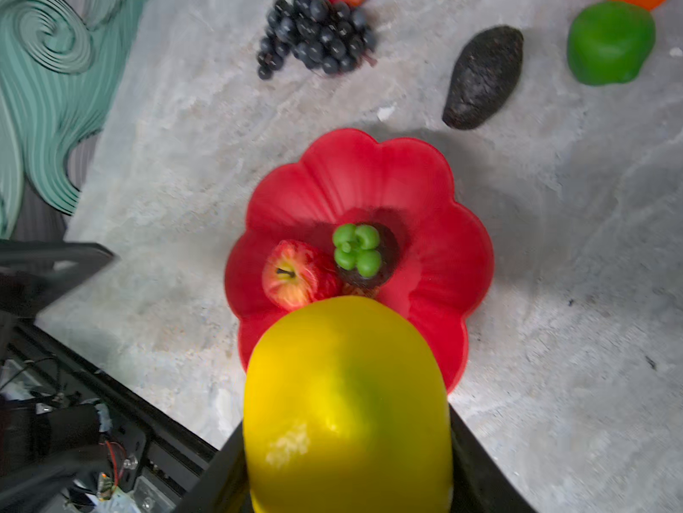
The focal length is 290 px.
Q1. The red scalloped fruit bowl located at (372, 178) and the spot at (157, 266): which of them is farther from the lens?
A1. spot at (157, 266)

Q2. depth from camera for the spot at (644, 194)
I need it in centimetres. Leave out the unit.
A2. 22.0

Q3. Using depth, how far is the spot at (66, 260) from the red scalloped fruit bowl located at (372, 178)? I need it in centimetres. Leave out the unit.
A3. 23.3

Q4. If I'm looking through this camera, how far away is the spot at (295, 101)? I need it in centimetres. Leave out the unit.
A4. 37.9

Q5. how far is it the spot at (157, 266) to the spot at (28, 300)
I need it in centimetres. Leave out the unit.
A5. 27.9

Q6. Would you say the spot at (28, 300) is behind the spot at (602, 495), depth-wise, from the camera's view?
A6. No

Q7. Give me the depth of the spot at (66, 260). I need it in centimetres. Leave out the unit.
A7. 14.8

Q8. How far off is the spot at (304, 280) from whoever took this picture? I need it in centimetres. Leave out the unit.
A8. 25.0

